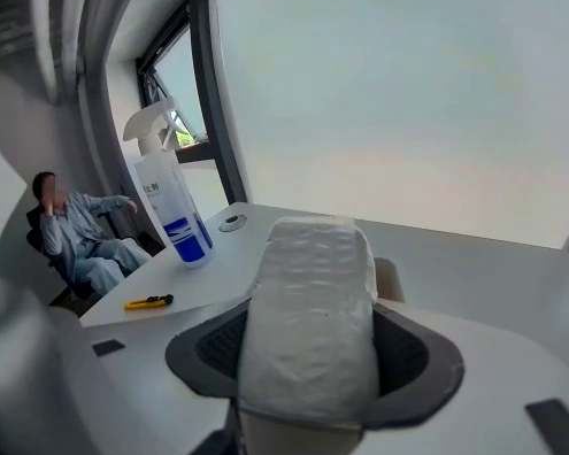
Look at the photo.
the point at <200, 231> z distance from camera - 27.1 cm.
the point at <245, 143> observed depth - 80.4 cm.
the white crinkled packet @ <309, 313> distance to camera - 6.9 cm.
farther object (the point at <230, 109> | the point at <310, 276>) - The point at <230, 109>.
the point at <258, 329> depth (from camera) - 7.1 cm.
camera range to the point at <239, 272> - 25.0 cm.
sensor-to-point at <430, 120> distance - 34.7 cm.
